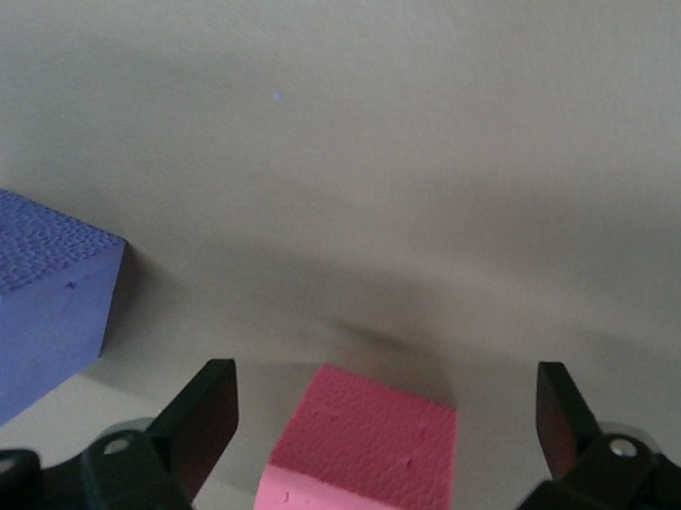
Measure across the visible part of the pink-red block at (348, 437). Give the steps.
Physical size ≈ 6.5 cm
Edge pixels: (280, 437), (456, 437)
Size in the image = 456 − 280 = 176 px
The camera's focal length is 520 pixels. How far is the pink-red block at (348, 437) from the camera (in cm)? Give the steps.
Depth = focal length × physical size ÷ size in the image = 520 × 6.5 ÷ 176 = 19.2 cm
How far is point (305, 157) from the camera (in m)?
0.197
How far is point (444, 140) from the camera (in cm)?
19.0
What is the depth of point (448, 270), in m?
0.200
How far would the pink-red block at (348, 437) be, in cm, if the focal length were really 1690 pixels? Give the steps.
Depth = focal length × physical size ÷ size in the image = 1690 × 6.5 ÷ 176 = 62.4 cm
